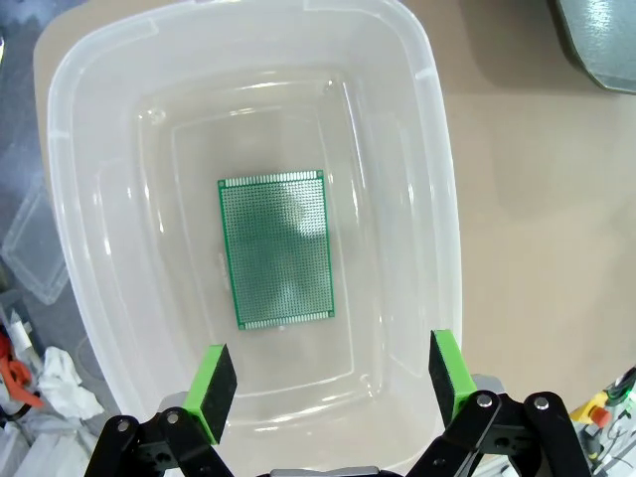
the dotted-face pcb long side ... 121 mm
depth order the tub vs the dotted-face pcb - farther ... the dotted-face pcb
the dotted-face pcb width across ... 83 mm
